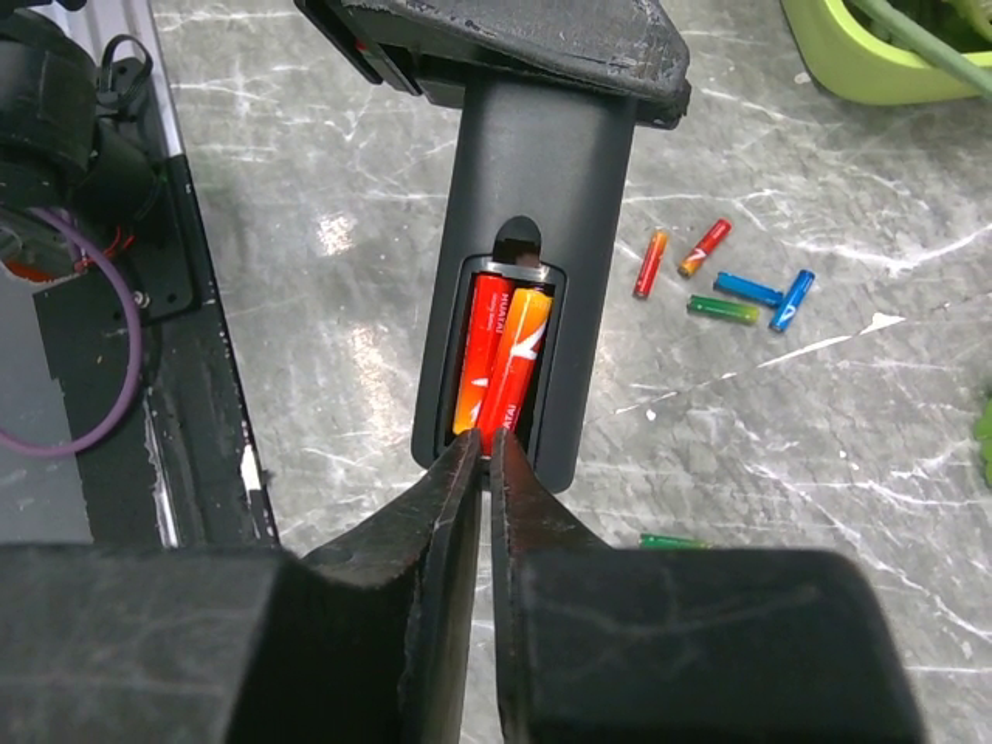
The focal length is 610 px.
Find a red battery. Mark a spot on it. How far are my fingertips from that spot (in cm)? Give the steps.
Where the fingertips would meet: at (485, 444), depth: about 14.9 cm
Red battery: at (529, 316), depth: about 15.3 cm
Forward = object depth - fingertip depth = 15.3 - 14.9 = 0.4 cm
Right of the fingertips: about 1.1 cm
Down from the fingertips: about -3.1 cm
Total distance = sqrt(forward^2 + right^2 + down^2) = sqrt(0.4^2 + 1.1^2 + (-3.1)^2) = 3.3 cm
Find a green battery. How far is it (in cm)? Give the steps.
Location: (707, 306)
Opposite edges: (689, 303), (756, 316)
Size in pixels = sqrt((756 - 689)^2 + (316 - 303)^2) = 68 px
Physical size: about 4.3 cm
Distance from the camera = focal length * physical size / size in pixels = 610 * 4.3 / 68 = 38.6 cm
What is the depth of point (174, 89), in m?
0.451
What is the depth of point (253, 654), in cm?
4.0
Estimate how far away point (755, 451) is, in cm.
38.5
